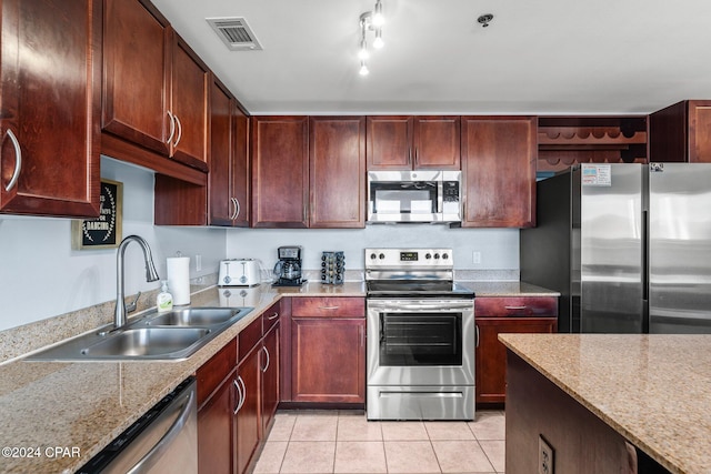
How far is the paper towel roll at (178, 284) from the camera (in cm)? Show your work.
Edge pixels: (178, 256), (178, 306)
True size ~ 28.3 cm
Size in the image = 306 - 256 = 50 px
Focal length ~ 360 px
Distance = focal length * true size / size in the image = 360 * 28.3 / 50 = 203.8 cm
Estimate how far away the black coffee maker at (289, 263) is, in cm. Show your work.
Edge pixels: (289, 245), (289, 286)
True size ~ 34.1 cm
Size in the image = 286 - 245 = 41 px
Distance = focal length * true size / size in the image = 360 * 34.1 / 41 = 299.4 cm
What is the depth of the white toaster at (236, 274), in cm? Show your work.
Edge pixels: (218, 272), (261, 272)
True size ~ 33.8 cm
Size in the image = 261 - 218 = 43 px
Distance = focal length * true size / size in the image = 360 * 33.8 / 43 = 283.0 cm
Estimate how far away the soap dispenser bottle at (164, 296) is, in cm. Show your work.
Edge pixels: (164, 280), (164, 312)
True size ~ 17.0 cm
Size in the image = 312 - 280 = 32 px
Distance = focal length * true size / size in the image = 360 * 17.0 / 32 = 191.2 cm
